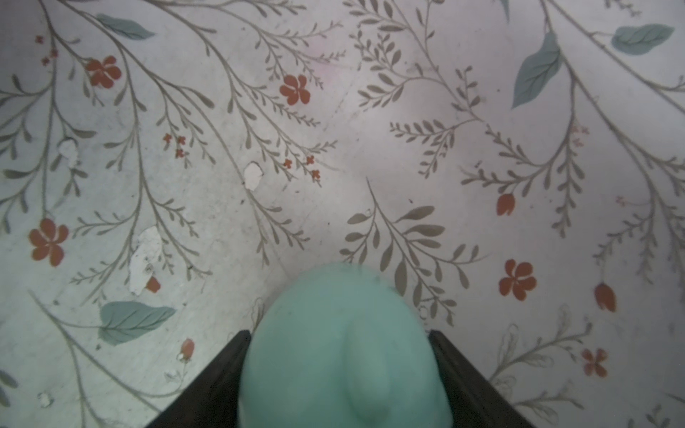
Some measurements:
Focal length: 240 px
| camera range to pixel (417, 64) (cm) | 11.3 |
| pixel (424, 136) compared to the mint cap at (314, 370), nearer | mint cap at (314, 370) |
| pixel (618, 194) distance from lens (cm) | 10.9 |
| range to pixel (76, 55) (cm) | 11.2 |
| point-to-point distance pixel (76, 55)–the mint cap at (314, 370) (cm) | 16.6 |
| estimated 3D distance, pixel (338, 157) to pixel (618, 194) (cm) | 12.8 |
